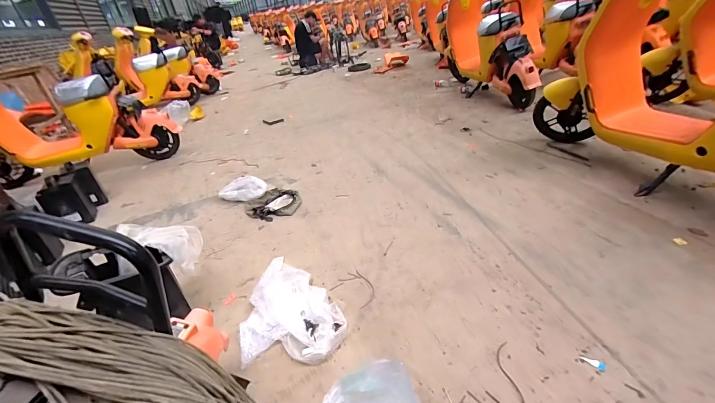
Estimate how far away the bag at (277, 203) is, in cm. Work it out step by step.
Opposite edges: (246, 212), (301, 197)
Actual size ≈ 31.6 cm
Size in the image = sqrt((301 - 246)^2 + (212 - 197)^2) = 57 px
Focal length ≈ 330 px
Depth = focal length * actual size / size in the image = 330 * 31.6 / 57 = 182.9 cm
